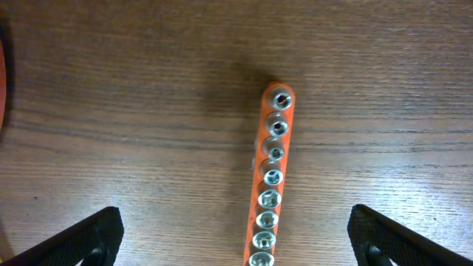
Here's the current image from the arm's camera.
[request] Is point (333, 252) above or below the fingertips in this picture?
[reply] Below.
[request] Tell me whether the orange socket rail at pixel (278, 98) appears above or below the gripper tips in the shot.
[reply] Above.
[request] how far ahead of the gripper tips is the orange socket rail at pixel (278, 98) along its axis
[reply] 37 mm.
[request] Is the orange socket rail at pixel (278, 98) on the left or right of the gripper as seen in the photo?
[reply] Right.
